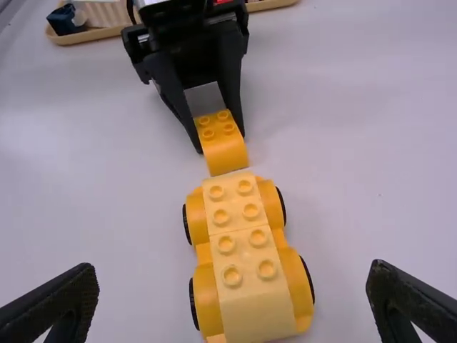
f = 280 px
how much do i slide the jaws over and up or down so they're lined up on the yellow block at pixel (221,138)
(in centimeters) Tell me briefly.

Move the gripper 0.7 cm left and 0.3 cm up.

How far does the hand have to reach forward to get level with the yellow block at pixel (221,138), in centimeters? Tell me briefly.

13.7 cm or so.

